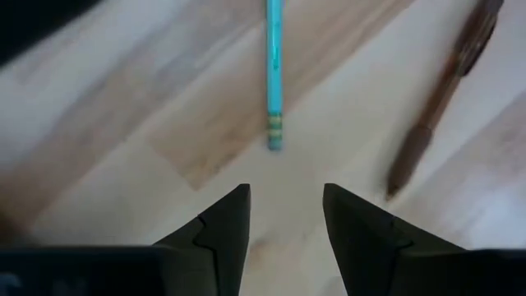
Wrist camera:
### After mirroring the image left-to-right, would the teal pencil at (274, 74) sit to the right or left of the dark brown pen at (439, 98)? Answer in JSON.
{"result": "right"}

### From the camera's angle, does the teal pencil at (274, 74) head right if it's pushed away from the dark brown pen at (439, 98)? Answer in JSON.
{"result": "no"}

